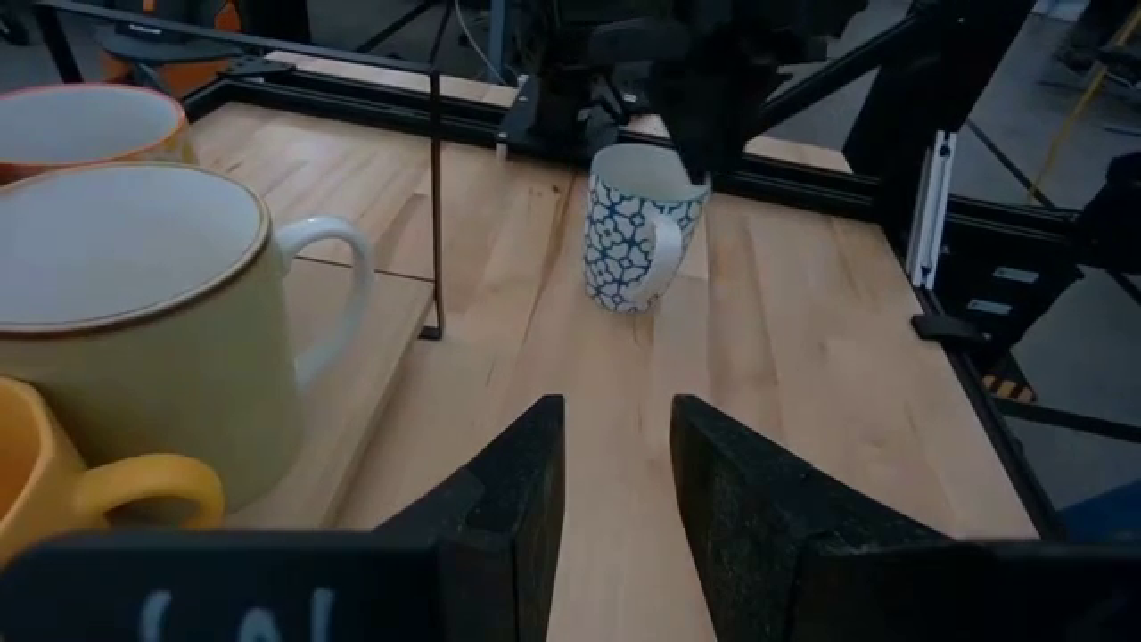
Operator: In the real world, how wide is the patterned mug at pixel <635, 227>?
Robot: approximately 7.6 cm
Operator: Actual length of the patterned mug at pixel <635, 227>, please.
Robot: approximately 12.7 cm
